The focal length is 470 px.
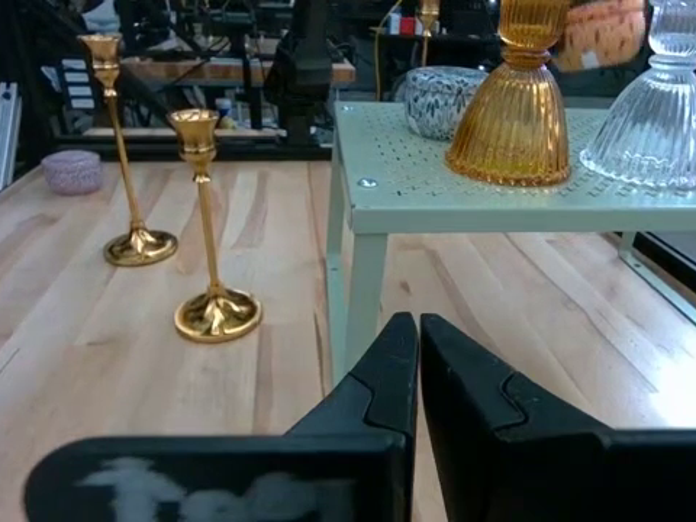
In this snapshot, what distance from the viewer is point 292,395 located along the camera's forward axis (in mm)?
312

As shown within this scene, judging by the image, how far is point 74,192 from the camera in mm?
591

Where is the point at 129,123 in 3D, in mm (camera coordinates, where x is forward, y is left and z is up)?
(790, 354, 224)

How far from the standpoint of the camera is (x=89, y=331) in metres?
0.366

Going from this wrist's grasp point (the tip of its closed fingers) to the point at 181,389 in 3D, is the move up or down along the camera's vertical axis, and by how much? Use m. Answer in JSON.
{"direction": "down", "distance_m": 0.066}

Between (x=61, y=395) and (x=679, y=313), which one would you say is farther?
(x=679, y=313)

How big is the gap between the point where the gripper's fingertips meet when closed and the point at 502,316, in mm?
304

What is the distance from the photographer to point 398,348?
0.276 ft

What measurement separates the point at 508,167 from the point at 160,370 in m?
0.262

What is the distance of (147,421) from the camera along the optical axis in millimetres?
292

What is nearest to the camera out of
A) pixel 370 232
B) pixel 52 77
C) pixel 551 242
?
pixel 370 232

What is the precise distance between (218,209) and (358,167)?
355 mm

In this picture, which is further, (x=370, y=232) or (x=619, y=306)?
(x=619, y=306)

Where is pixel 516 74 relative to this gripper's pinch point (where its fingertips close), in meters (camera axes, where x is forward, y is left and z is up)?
(0.122, -0.067, 0.112)

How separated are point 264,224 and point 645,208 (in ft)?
1.305

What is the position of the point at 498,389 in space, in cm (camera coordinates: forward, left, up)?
(6.8, -2.2, -1.9)

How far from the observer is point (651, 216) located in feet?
0.699

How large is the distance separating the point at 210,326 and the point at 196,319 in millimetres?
15

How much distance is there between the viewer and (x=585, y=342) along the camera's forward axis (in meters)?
0.360

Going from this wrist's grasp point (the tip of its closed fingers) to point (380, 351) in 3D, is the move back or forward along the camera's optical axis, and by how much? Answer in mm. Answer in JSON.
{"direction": "back", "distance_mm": 25}

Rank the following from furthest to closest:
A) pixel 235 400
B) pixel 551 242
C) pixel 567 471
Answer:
1. pixel 551 242
2. pixel 235 400
3. pixel 567 471

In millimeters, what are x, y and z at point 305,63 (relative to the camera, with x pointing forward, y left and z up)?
(653, 58, 273)

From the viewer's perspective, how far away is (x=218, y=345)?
355 millimetres

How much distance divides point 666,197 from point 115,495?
0.262 meters

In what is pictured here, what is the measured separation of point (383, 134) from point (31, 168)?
586 mm

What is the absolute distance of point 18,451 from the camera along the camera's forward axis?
0.273m

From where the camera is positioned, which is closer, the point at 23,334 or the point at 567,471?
the point at 567,471
